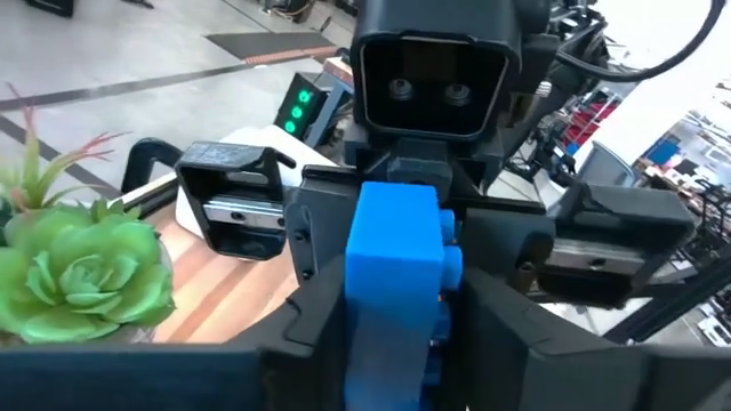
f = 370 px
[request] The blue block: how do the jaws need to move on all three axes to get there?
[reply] 0 centimeters to the left; 2 centimeters up; 3 centimeters back
